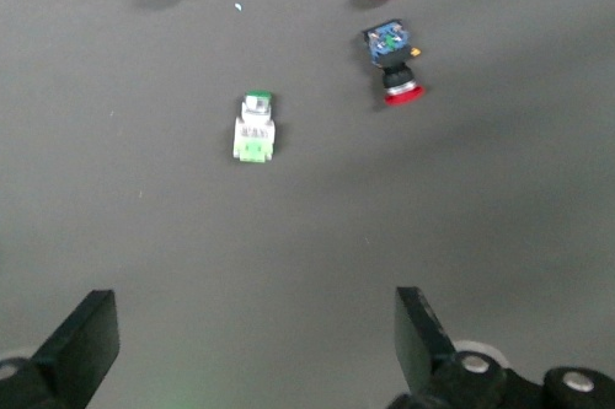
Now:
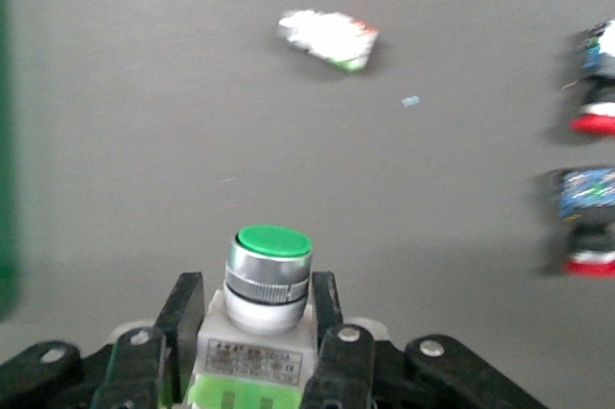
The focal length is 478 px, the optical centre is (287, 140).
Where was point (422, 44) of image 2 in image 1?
out of view
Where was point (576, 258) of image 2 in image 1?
[392, 92]
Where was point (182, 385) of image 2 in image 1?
on the gripper
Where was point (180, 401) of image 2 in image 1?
on the gripper
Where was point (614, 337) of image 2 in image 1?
[430, 139]
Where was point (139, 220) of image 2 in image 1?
[50, 167]
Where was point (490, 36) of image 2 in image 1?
out of view
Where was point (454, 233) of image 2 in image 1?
[302, 101]
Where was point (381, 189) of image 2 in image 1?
[237, 84]
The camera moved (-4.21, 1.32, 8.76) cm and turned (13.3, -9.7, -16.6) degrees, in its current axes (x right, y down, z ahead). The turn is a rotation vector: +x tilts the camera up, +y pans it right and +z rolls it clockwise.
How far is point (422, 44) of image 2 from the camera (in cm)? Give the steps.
In image 1: out of view, so can't triangulate
Depth ≈ 36.2 cm
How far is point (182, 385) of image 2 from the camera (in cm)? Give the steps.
In image 1: it moves with the camera, so can't triangulate
Depth ≈ 12.9 cm
